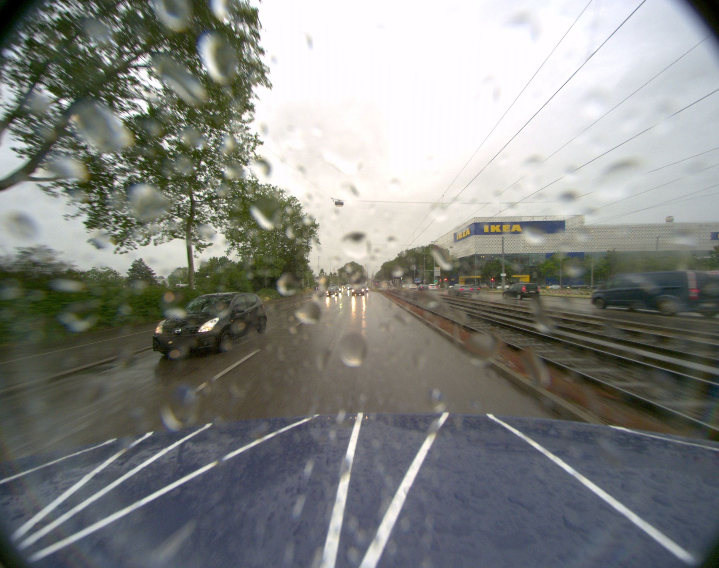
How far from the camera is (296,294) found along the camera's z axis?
40059mm

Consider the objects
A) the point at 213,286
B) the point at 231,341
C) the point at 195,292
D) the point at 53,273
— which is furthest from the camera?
the point at 213,286

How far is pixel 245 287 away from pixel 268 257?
696 cm

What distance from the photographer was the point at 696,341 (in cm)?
693

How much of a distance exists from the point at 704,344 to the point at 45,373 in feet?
52.2

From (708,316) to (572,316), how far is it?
609cm

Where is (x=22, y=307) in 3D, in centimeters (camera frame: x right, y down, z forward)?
(-1027, 64, 767)

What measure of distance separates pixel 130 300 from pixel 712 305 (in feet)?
81.0

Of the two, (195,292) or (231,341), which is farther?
(195,292)

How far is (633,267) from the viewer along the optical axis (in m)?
28.9

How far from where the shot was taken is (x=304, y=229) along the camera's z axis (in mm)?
34497

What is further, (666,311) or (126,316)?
(666,311)

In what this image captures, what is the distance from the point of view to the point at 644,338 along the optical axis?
7377mm

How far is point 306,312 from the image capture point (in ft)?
51.1

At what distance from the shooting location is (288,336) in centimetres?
864

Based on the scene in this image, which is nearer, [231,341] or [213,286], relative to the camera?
[231,341]

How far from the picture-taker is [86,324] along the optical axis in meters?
9.08

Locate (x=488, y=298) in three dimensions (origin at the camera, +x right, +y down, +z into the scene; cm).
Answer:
(1204, 113, 2374)

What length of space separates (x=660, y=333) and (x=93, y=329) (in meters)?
19.3

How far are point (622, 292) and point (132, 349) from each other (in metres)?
21.6

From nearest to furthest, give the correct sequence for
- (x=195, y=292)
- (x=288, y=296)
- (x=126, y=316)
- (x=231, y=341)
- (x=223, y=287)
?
(x=231, y=341) < (x=126, y=316) < (x=195, y=292) < (x=223, y=287) < (x=288, y=296)

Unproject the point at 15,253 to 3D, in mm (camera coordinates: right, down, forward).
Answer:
(-11438, -1109, 8369)

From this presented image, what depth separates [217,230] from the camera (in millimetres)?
21506
